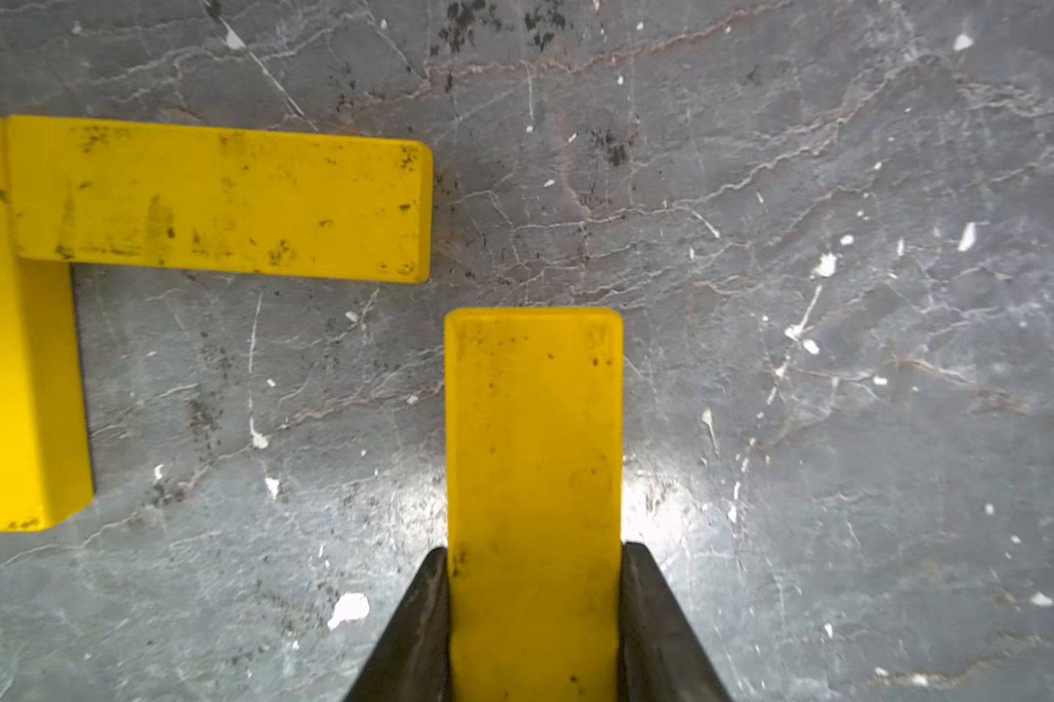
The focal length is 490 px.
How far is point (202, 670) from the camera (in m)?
0.14
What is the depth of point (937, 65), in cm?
12.1
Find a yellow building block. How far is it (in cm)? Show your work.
Position in the image: (249, 201)
Endpoints: (13, 186), (431, 213)
Apparent size = sqrt((431 - 13)^2 + (213 - 186)^2) = 419 px
Physical size ≈ 9.1 cm
Depth = focal length * physical size / apparent size = 490 * 9.1 / 419 = 10.6 cm
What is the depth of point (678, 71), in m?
0.12
